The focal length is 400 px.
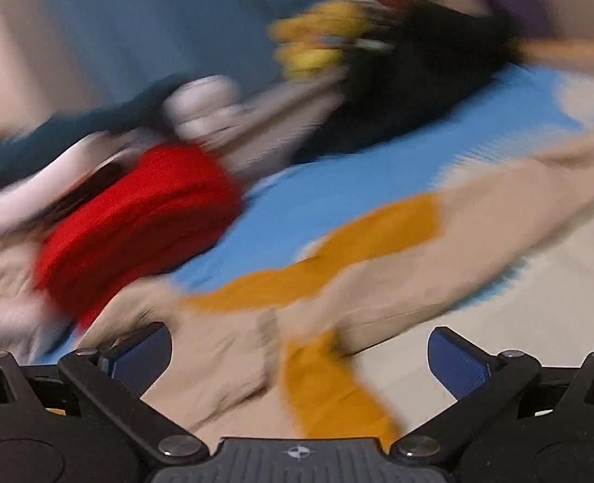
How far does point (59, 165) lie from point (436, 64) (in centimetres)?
96.8

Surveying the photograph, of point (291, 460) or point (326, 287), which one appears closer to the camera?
point (291, 460)

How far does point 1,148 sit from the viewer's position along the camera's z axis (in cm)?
101.1

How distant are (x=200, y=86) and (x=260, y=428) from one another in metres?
1.271

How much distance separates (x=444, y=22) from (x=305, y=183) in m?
0.516

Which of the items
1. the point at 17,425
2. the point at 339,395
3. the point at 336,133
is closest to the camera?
the point at 17,425

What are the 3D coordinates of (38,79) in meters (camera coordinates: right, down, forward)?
(-1.047, -0.649, 1.308)

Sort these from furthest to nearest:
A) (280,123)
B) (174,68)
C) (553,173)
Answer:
1. (174,68)
2. (280,123)
3. (553,173)

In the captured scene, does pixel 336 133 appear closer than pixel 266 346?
No

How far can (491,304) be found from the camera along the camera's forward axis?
38.1 cm

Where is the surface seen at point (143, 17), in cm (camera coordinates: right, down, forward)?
(-77.1, -111.4, 170.8)

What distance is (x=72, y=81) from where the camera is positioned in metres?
1.614

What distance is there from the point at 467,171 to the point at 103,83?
1.875m

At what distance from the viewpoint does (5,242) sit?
3.102 feet

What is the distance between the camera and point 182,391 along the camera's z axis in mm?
512

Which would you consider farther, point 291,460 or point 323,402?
point 323,402

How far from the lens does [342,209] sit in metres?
0.743

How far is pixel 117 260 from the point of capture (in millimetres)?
917

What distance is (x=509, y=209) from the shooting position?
469mm

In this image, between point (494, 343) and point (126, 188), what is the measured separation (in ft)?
2.807

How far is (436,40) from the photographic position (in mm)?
823

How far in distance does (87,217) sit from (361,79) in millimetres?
782

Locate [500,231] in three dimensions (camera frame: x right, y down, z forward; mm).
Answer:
(246, -12, 450)
